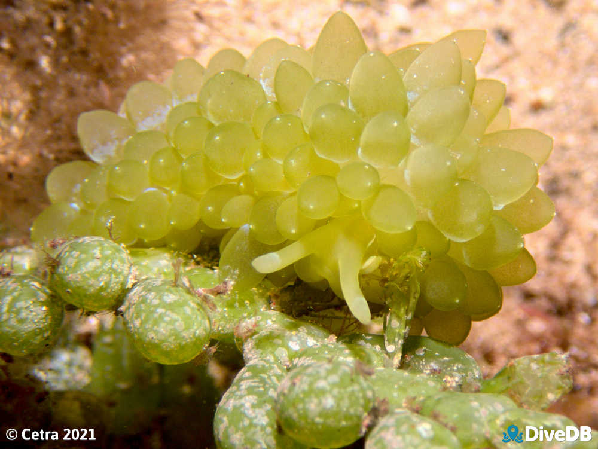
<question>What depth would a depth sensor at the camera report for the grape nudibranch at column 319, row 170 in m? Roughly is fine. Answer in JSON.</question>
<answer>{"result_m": 0.03}</answer>
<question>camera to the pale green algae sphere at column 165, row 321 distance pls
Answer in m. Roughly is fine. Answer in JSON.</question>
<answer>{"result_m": 0.03}</answer>
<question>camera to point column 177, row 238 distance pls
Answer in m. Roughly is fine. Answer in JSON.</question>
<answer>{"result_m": 0.04}</answer>
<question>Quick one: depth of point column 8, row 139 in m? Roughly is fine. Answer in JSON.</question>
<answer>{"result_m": 0.04}</answer>
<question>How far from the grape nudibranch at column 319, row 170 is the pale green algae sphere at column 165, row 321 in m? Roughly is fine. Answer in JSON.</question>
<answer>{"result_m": 0.01}</answer>
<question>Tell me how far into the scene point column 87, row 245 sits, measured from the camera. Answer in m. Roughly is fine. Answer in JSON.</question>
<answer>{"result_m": 0.03}</answer>
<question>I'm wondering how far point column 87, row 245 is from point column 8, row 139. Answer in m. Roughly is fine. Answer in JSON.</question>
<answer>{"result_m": 0.02}</answer>
